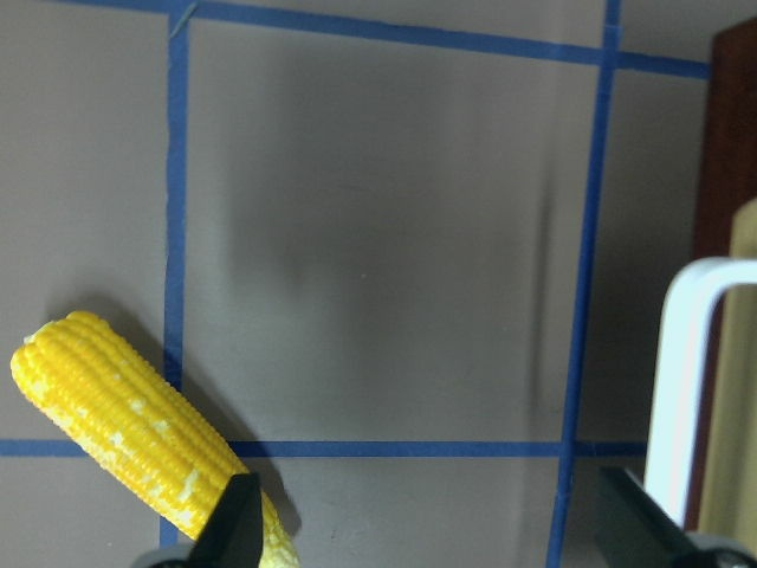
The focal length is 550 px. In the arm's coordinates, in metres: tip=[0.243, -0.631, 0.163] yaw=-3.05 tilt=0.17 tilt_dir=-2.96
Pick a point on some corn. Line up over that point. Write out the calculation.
Corn: pixel (130, 439)
Where the gripper would land: (356, 358)
Error right in the image ≈ -0.113 m
Error up in the image ≈ -0.022 m
Image right, in the arm's axes = (cos(yaw), sin(yaw)) = (cos(-3.05), sin(-3.05)) = (-0.996, -0.091)
Image up, in the arm's axes = (-sin(yaw), cos(yaw)) = (0.091, -0.996)
Move = error right · image right + error up · image up = -0.113 · (-0.996, -0.091) + (-0.022) · (0.091, -0.996) = (0.111, 0.032) m
New position = tip + move = (0.243, -0.631) + (0.111, 0.032) = (0.354, -0.599) m
Distance to move = √(0.111² + 0.032²) = 0.116 m
Lined up before moving (within 0.02 m)? 0.116 ≥ 0.02, so no
